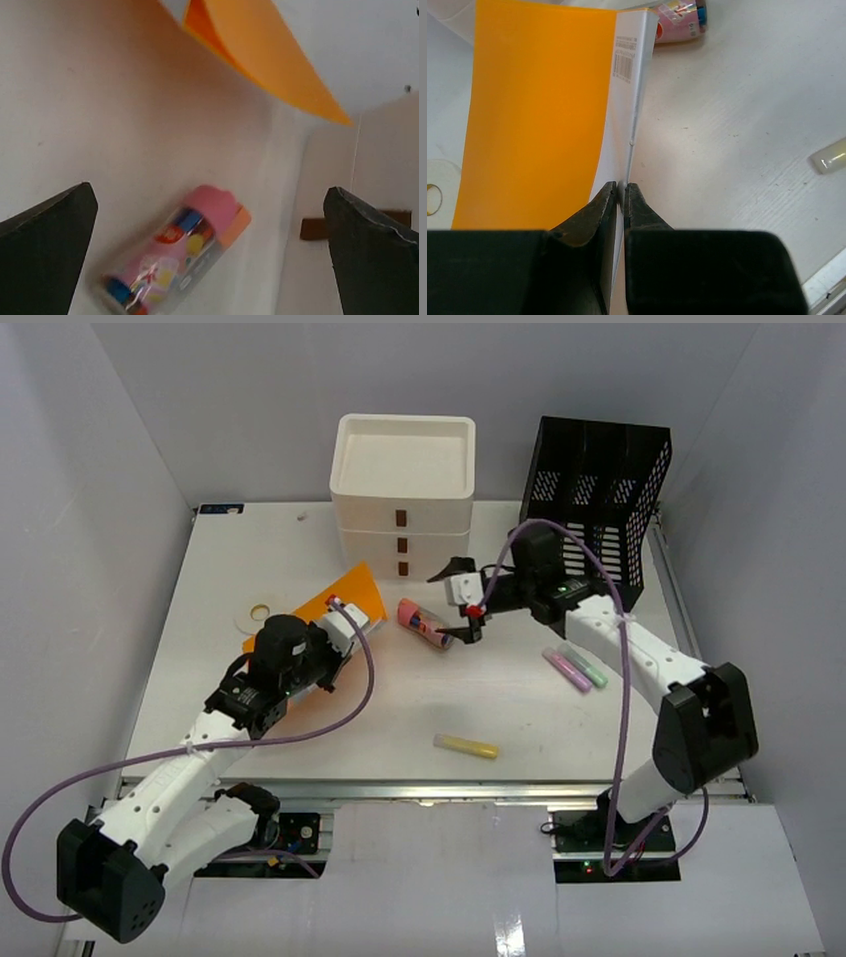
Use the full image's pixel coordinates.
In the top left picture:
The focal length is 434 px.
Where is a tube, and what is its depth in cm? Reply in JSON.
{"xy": [177, 257], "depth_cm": 32.1}
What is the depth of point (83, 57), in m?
0.360
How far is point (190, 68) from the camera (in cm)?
41.8
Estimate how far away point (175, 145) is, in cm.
39.1
